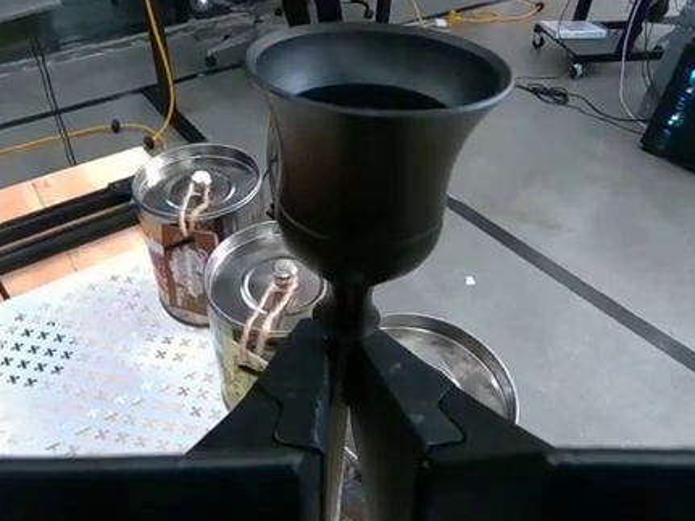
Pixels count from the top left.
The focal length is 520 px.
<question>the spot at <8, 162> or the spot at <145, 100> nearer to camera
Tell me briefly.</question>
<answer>The spot at <8, 162>.</answer>
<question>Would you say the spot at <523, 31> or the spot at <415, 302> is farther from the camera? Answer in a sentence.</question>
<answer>That would be the spot at <523, 31>.</answer>
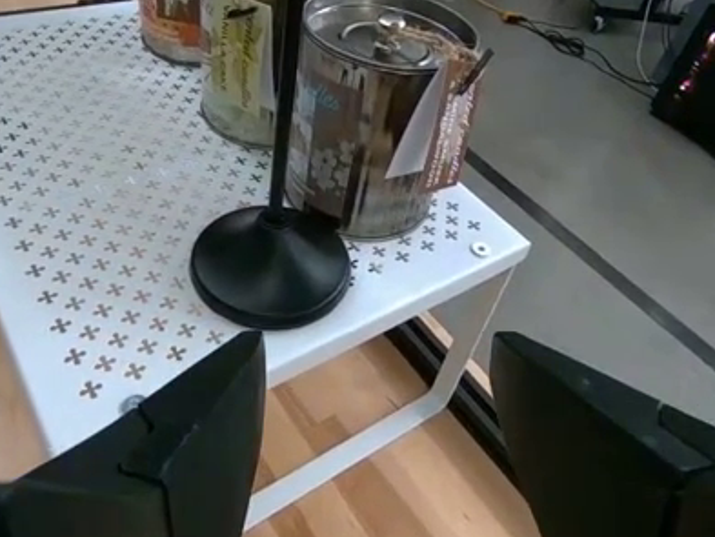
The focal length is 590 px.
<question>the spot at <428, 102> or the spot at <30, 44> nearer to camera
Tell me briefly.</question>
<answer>The spot at <428, 102>.</answer>
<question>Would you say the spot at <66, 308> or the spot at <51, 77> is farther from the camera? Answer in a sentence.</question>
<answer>That would be the spot at <51, 77>.</answer>
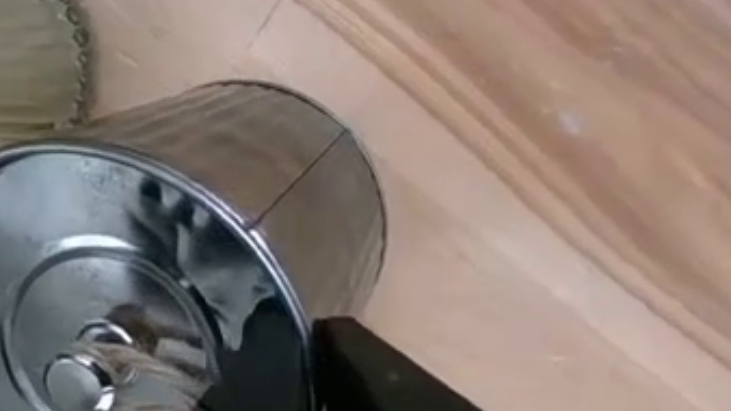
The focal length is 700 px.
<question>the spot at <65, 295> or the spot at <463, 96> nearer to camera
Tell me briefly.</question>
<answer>The spot at <65, 295>.</answer>
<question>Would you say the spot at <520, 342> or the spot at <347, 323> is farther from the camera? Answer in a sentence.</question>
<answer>That would be the spot at <520, 342>.</answer>
